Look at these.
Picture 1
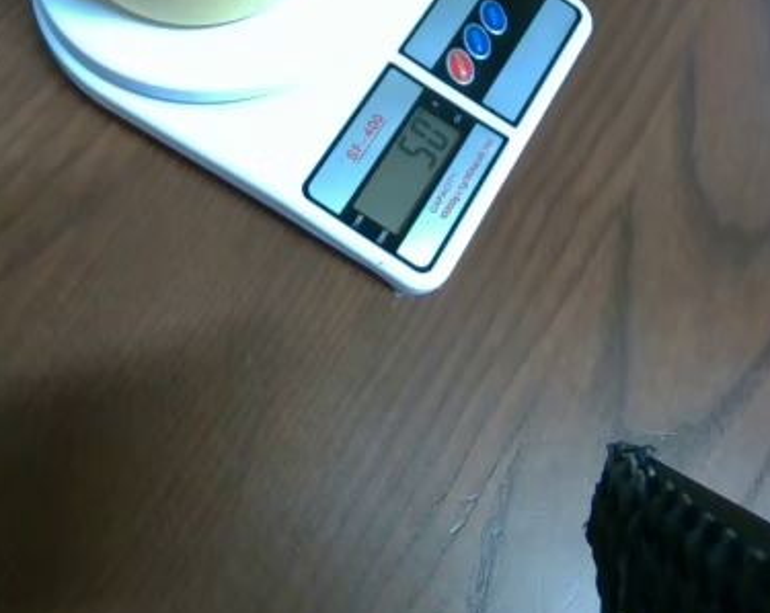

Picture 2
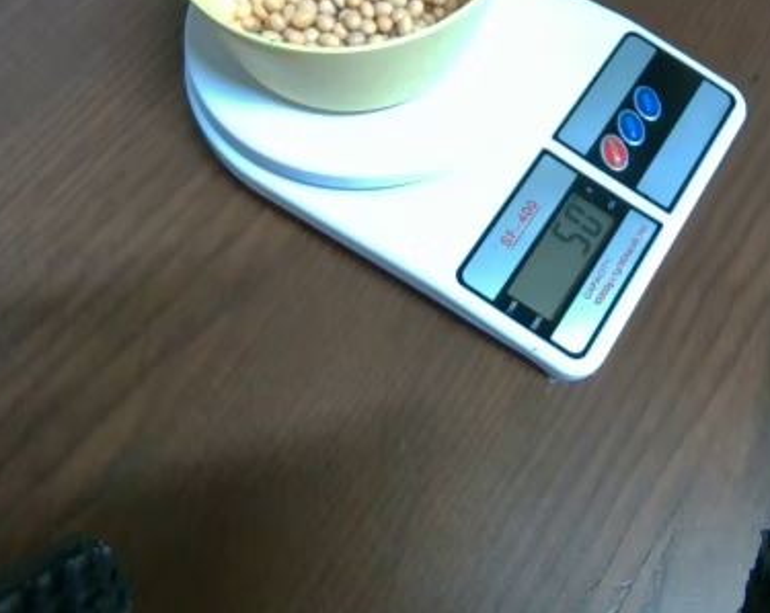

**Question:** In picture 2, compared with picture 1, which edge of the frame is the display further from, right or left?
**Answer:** left

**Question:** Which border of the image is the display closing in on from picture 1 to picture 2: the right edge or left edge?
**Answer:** right edge

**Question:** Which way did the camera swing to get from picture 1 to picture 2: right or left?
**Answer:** left

